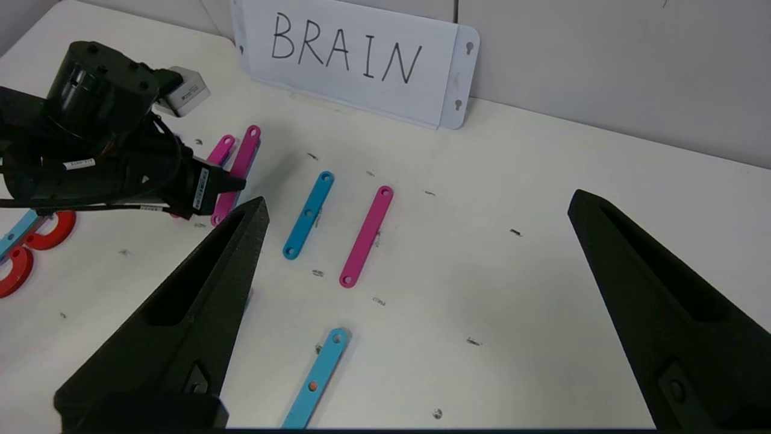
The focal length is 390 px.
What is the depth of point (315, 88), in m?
0.545
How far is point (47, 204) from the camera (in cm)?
29.1
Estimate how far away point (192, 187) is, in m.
0.377
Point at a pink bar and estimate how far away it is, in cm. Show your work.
Pixel: (359, 252)
Opposite edges: (344, 287), (388, 186)
Apparent span = √((388 − 344)² + (287 − 186)²) = 110 px
Physical span ≈ 13.0 cm
Distance from the camera = focal length × physical span ÷ apparent span = 390 × 13.0 ÷ 110 = 46.1 cm
